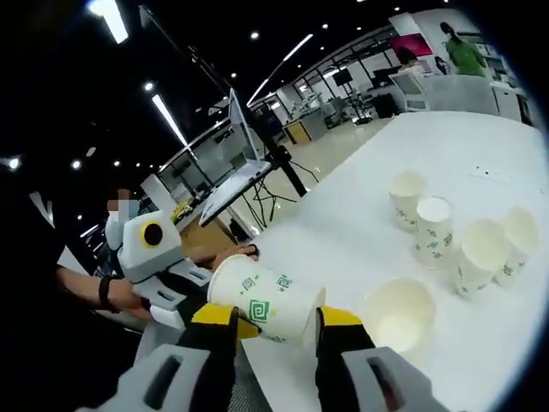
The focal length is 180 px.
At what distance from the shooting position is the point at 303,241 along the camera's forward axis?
0.41 metres

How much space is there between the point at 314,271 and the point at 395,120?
91.0 centimetres

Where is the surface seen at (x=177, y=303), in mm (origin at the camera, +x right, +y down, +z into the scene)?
(-81, 70, 121)

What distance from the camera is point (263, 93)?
481.1 centimetres

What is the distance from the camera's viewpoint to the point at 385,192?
0.37 m

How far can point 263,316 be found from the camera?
11.1 cm

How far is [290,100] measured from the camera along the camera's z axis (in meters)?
4.97

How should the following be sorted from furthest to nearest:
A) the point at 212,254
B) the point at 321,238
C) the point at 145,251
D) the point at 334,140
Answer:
the point at 334,140
the point at 212,254
the point at 321,238
the point at 145,251

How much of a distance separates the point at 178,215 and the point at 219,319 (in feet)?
6.51

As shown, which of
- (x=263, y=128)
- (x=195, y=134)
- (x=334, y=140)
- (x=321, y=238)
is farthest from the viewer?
(x=195, y=134)

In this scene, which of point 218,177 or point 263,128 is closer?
point 263,128

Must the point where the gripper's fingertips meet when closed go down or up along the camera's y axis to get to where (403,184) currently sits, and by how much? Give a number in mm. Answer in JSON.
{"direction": "up", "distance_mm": 110}

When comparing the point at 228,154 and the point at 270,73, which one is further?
the point at 228,154

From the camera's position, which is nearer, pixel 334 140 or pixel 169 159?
pixel 334 140

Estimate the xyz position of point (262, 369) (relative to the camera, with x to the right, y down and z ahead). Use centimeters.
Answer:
(-2.0, 23.4, 20.8)

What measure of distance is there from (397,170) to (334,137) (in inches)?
143.04

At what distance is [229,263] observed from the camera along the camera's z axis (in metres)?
0.14

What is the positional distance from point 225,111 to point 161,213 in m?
5.60

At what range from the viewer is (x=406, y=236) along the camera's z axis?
0.25m

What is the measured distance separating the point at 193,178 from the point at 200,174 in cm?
26.0

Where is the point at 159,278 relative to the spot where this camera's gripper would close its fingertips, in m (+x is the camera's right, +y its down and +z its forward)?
(-0.132, 0.007, 0.025)

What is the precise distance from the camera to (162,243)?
163mm

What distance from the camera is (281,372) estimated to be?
192 mm

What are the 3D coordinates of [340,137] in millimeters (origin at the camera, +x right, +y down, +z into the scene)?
(1352, -1680, 3285)

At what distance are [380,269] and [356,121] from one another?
14.252 ft

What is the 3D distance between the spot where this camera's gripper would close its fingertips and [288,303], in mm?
17

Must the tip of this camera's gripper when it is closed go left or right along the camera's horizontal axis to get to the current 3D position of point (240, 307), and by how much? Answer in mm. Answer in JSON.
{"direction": "left", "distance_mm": 36}
